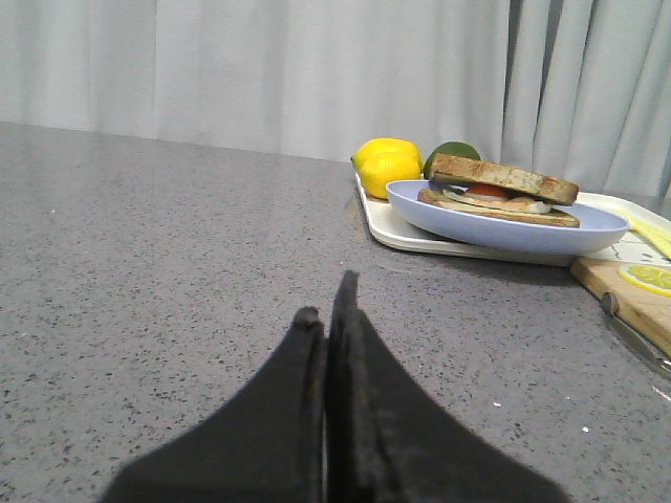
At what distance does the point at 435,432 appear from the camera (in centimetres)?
6.8

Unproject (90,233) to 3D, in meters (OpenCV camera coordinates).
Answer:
(-0.197, 0.004, 0.416)

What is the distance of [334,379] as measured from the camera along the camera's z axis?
0.100 meters

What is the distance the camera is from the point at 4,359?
257 mm

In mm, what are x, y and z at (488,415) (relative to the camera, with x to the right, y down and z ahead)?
(76, 94, 261)

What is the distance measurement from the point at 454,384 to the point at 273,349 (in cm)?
10.2

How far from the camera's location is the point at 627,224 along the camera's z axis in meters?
0.446

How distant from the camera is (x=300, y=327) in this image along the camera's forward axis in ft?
0.344

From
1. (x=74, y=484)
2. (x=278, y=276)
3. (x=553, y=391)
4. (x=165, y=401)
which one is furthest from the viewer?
(x=278, y=276)

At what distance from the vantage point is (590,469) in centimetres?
23.4

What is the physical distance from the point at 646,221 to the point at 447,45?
0.354m

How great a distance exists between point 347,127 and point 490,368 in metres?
0.540

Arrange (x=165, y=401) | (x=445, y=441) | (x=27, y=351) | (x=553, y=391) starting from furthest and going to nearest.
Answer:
(x=553, y=391), (x=27, y=351), (x=165, y=401), (x=445, y=441)

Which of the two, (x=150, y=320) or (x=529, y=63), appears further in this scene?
(x=529, y=63)

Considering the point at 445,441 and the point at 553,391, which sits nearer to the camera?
the point at 445,441

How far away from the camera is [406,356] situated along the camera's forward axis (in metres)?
0.300

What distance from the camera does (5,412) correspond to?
0.224m

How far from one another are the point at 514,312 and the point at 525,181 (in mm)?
153

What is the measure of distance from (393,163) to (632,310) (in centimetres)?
28.9

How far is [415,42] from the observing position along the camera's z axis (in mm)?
739

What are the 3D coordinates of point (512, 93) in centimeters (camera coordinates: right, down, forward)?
(26.2, -20.0, 76.9)

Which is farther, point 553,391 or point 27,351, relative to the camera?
point 553,391

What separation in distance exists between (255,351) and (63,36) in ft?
2.081
